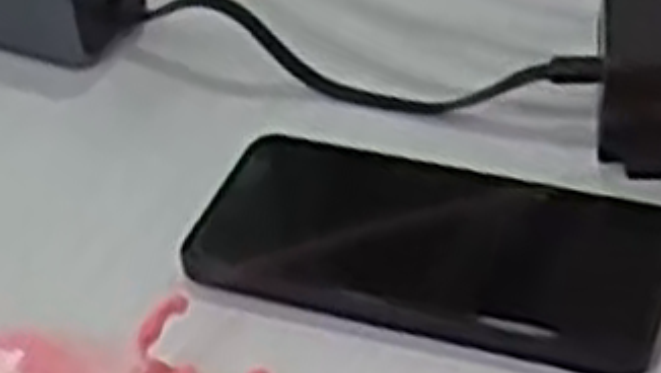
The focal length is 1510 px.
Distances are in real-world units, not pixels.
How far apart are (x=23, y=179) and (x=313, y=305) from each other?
0.136 m

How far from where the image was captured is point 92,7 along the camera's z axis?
61.1cm

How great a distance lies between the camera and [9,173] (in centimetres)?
56.2

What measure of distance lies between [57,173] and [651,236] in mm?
220

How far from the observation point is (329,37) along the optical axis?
0.759 m

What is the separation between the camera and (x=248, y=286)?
1.632ft

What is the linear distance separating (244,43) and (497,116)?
0.338 ft

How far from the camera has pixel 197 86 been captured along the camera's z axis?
0.597m

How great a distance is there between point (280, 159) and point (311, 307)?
0.250 ft

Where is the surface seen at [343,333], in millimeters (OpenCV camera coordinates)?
(4, 47, 486)

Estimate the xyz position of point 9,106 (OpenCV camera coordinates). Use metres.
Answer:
(-0.127, -0.032, 0.595)

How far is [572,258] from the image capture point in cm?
51.4

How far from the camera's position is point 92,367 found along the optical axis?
455 millimetres

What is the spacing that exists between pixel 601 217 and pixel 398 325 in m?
0.085

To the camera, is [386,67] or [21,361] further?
[386,67]

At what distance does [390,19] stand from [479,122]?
172 mm

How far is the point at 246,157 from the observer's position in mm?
548

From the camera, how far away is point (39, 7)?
0.602 metres

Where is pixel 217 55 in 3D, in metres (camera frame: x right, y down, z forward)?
(-0.045, -0.052, 0.596)
